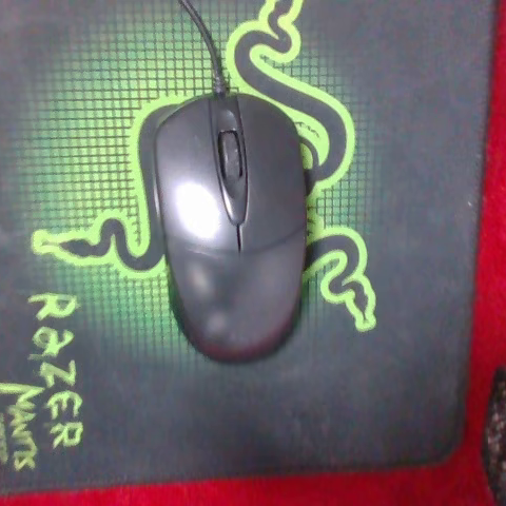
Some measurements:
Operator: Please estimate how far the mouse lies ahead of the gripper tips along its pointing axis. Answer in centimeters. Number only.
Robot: 13.3
